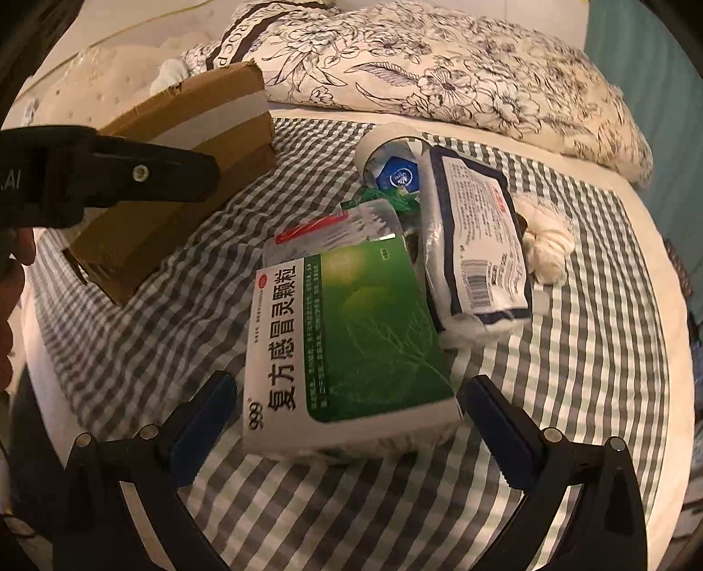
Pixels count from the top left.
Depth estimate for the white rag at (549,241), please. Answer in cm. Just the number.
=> 18.6
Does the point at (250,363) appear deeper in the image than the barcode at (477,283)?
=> no
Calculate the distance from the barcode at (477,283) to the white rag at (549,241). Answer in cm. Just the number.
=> 10.1
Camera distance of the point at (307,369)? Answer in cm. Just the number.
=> 9.6
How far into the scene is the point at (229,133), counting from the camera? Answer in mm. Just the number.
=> 243
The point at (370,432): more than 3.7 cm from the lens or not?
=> yes
